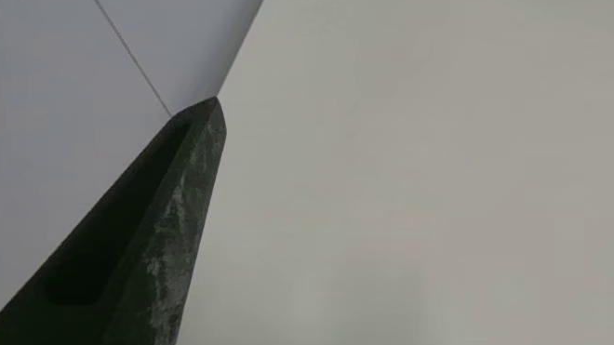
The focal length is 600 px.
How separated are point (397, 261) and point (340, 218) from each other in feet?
0.15

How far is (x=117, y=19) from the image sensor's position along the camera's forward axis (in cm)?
36.1

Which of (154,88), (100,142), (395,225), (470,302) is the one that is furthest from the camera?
(154,88)

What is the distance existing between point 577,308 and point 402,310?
0.281 ft

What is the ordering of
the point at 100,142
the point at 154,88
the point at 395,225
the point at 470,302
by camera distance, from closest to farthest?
1. the point at 470,302
2. the point at 395,225
3. the point at 100,142
4. the point at 154,88

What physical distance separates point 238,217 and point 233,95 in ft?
0.34

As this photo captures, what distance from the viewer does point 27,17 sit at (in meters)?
0.30

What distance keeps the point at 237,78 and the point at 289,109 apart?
55 millimetres

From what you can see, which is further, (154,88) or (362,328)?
(154,88)

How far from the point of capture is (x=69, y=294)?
82 mm

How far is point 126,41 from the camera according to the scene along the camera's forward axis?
0.37 metres

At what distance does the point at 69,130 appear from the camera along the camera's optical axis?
1.107ft

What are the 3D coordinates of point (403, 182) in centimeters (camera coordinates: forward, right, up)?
(34.8, 5.7, -0.6)

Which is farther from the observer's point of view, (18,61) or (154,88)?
(154,88)

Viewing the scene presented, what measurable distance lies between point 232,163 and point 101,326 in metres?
0.32

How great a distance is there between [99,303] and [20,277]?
0.27 m

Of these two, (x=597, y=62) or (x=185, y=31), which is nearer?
(x=597, y=62)

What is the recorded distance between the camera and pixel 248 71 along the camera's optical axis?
0.44 meters

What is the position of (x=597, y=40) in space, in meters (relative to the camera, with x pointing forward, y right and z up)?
(0.374, 0.195, 0.089)

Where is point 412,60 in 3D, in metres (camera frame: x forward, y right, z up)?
(0.406, 0.074, 0.077)

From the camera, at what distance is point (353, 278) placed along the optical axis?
32.0cm

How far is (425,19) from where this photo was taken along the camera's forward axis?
1.404 feet

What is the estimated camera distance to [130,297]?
0.08 m
